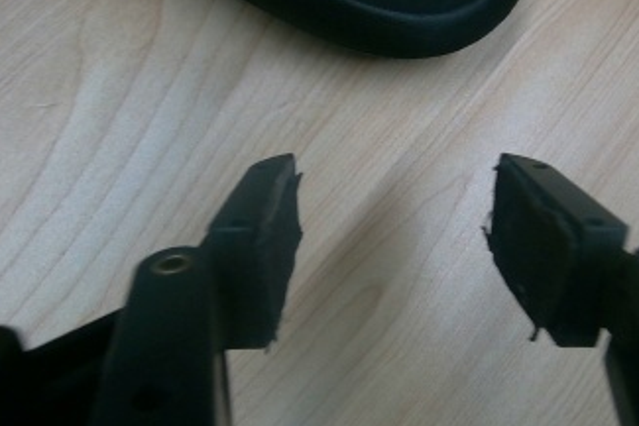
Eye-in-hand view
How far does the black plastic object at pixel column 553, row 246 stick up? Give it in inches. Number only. 2.5
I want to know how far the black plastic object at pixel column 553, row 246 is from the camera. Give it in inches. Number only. 3.7
